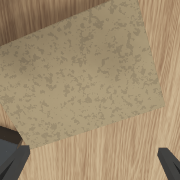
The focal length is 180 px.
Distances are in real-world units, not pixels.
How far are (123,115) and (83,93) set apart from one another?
4.4cm

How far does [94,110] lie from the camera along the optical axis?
0.170 metres

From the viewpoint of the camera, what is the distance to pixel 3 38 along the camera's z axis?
0.633 ft

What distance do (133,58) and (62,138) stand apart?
105mm

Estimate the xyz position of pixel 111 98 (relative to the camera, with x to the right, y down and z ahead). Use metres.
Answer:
(0.020, 0.008, 0.166)

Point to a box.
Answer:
(76, 73)

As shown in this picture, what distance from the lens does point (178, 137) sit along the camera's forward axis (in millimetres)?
229

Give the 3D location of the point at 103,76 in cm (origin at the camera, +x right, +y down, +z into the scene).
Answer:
(1.2, -1.2, 15.8)

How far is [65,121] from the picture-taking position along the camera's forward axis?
0.577ft

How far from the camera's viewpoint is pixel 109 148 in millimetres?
238

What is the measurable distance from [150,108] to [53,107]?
0.092 m

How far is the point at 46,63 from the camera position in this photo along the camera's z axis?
0.511ft

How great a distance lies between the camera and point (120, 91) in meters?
0.163

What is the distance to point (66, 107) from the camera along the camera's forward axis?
170mm
